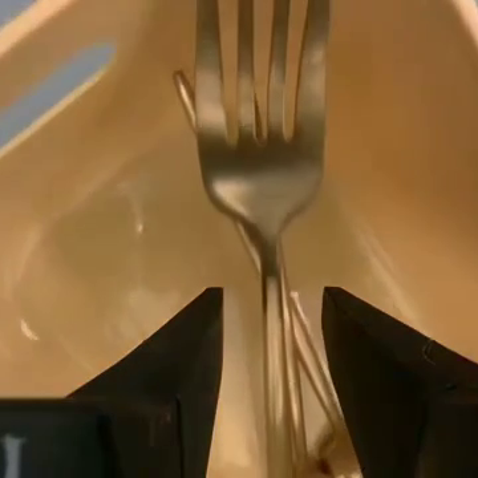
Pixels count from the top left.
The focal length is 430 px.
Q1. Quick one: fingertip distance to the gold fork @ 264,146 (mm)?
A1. 45 millimeters

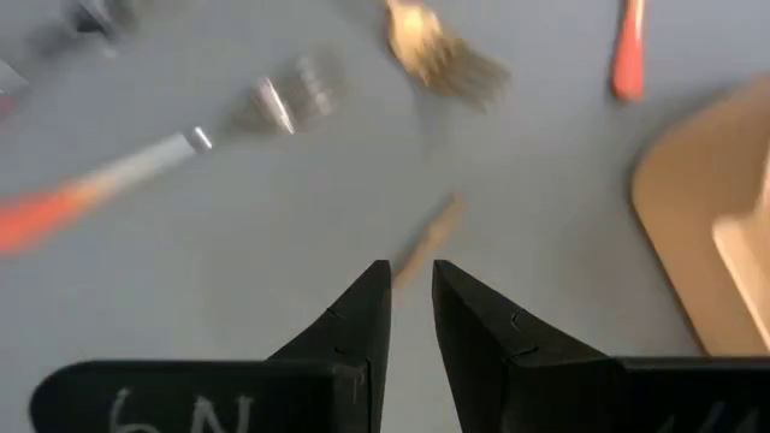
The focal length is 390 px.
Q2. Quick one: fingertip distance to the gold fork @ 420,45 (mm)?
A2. 124 millimeters

